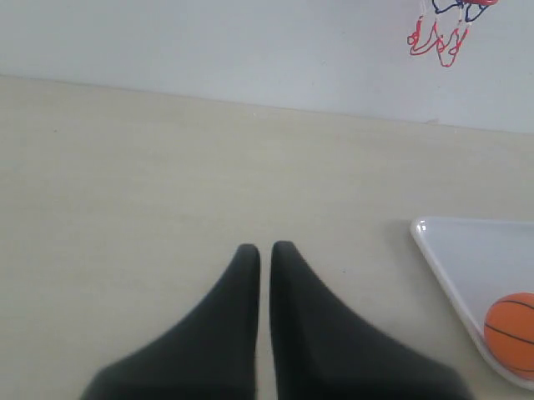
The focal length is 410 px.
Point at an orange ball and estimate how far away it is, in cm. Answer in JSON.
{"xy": [511, 332], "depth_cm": 30.4}
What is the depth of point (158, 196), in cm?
44.4
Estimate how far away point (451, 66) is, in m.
0.667
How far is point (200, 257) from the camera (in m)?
0.376
